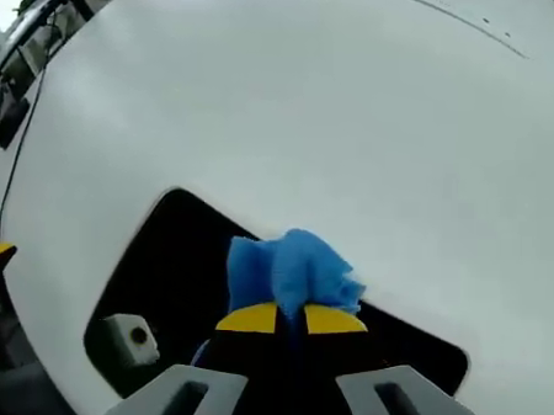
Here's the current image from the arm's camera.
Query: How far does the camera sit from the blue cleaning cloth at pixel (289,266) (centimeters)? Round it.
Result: The depth is 11 centimetres.
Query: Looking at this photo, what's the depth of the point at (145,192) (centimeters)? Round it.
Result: Its depth is about 18 centimetres.
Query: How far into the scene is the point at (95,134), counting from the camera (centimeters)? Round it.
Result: That's 21 centimetres.
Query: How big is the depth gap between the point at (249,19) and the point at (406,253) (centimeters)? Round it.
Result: 9 centimetres.
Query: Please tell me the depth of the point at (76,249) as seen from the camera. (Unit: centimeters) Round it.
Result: 17 centimetres, roughly.
